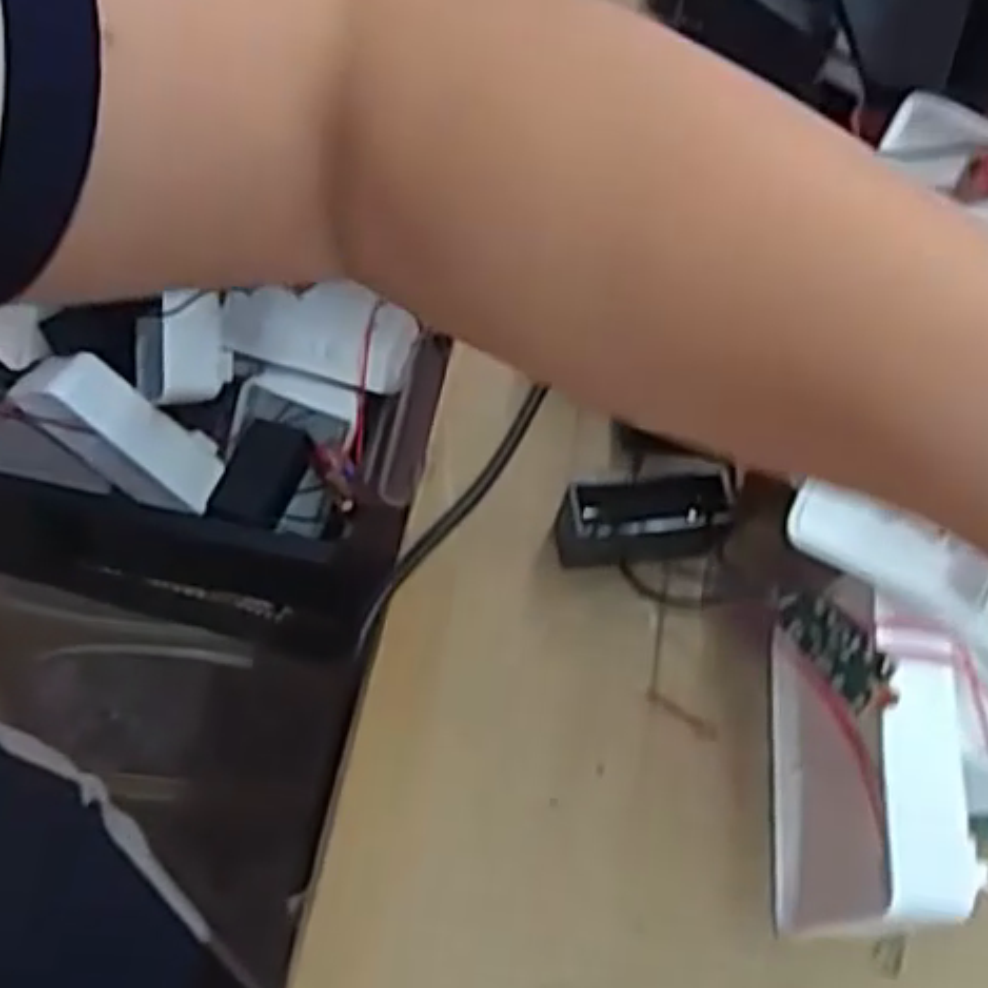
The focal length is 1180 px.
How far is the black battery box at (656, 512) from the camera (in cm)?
35.5
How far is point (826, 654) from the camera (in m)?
0.301
